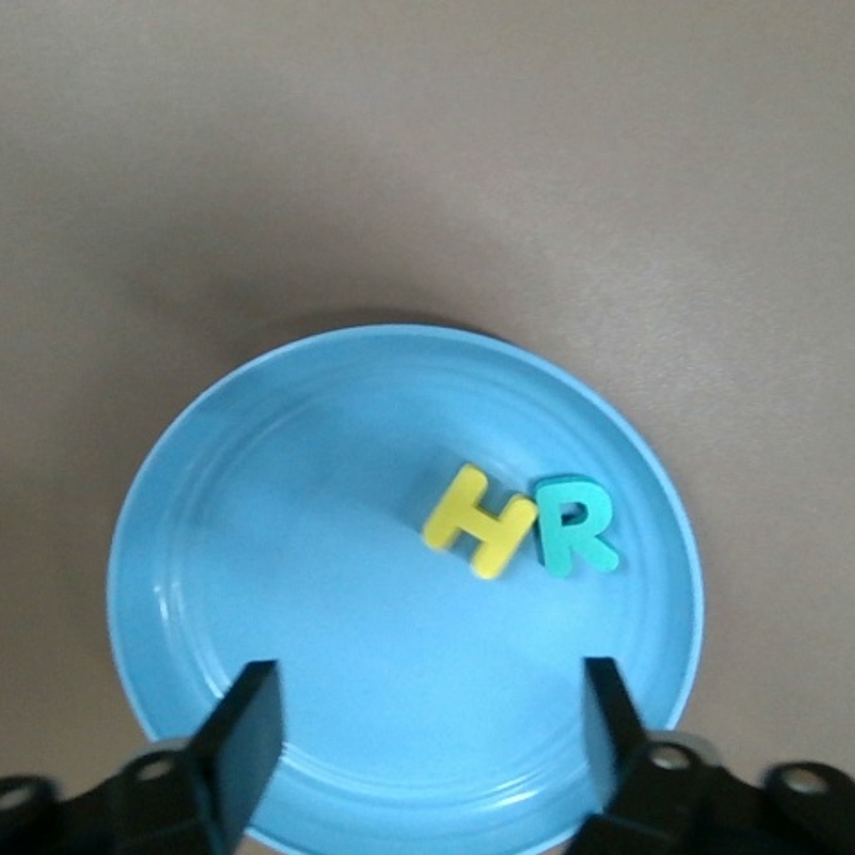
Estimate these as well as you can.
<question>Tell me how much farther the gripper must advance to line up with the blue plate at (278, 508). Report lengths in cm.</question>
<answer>8.1 centimeters.</answer>
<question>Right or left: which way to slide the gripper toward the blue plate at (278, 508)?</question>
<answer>Left.</answer>
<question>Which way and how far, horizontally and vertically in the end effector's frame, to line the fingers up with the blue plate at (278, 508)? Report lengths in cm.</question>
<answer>Left: 5.8 centimeters / up: 2.3 centimeters.</answer>
